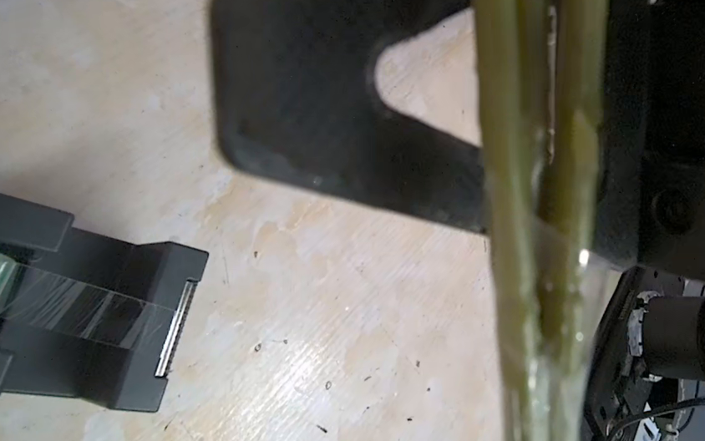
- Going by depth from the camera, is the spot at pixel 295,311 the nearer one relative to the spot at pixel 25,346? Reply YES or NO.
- NO.
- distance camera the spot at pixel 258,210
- 10.5 inches.
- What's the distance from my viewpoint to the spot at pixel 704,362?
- 15.0 inches.
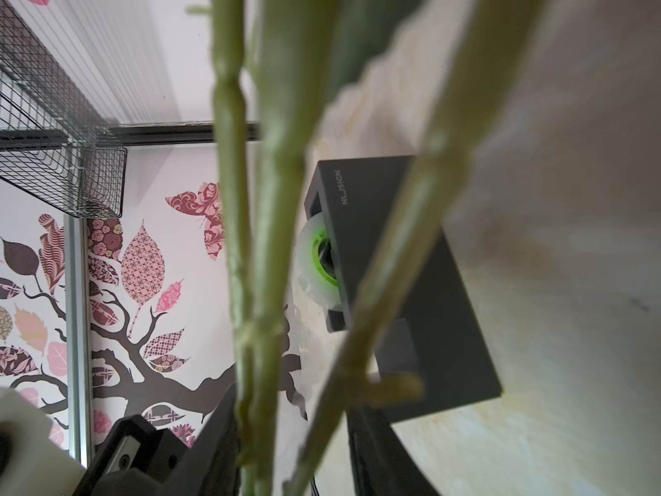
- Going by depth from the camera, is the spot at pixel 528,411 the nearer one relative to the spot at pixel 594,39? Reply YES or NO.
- NO.
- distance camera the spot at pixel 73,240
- 20.1 inches.
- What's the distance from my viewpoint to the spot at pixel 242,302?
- 2.9 inches.
